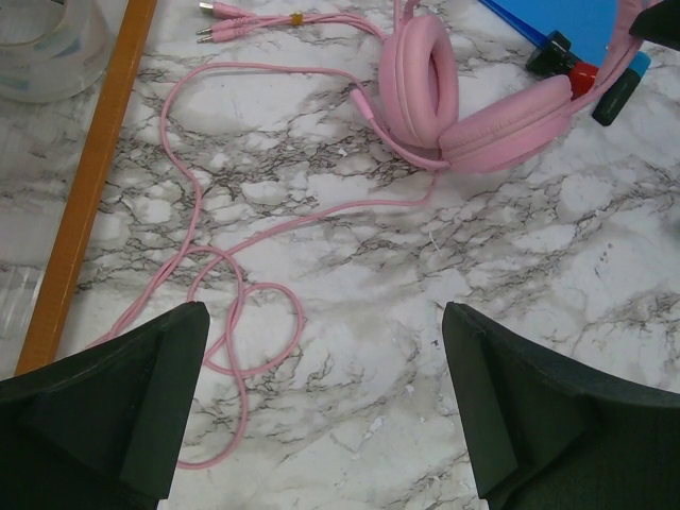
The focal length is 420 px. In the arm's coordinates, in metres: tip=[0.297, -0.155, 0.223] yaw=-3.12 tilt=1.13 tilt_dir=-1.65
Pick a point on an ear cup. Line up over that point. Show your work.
Ear cup: pixel (419, 73)
Going straight down, the gripper lands at: (283, 341)
Error right in the picture ≈ 0.093 m
Error up in the picture ≈ 0.204 m
Picture right, in the arm's axes = (cos(yaw), sin(yaw)) = (cos(-3.12), sin(-3.12)) = (-1.000, -0.022)
Picture up, in the arm's axes = (-sin(yaw), cos(yaw)) = (0.022, -1.000)
Move = error right * picture right + error up * picture up = 0.093 * (-1.000, -0.022) + 0.204 * (0.022, -1.000) = (-0.089, -0.206) m
Goal = tip + move = (0.297, -0.155) + (-0.089, -0.206) = (0.208, -0.361) m
Length of the move = sqrt((-0.089)^2 + (-0.206)^2) = 0.224 m
Lined up before the move (within 0.02 m)? 0.224 >= 0.02, so no
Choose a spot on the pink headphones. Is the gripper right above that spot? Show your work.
Pink headphones: pixel (499, 137)
Going straight down, the gripper lands at: (283, 341)
Error right in the picture ≈ 0.143 m
Error up in the picture ≈ 0.141 m
Picture right, in the arm's axes = (cos(yaw), sin(yaw)) = (cos(-3.12), sin(-3.12)) = (-1.000, -0.022)
Picture up, in the arm's axes = (-sin(yaw), cos(yaw)) = (0.022, -1.000)
Move = error right * picture right + error up * picture up = 0.143 * (-1.000, -0.022) + 0.141 * (0.022, -1.000) = (-0.140, -0.144) m
Goal = tip + move = (0.297, -0.155) + (-0.140, -0.144) = (0.157, -0.299) m
Length of the move = sqrt((-0.140)^2 + (-0.144)^2) = 0.201 m
Lined up (within 0.02 m)? 0.201 >= 0.02, so no
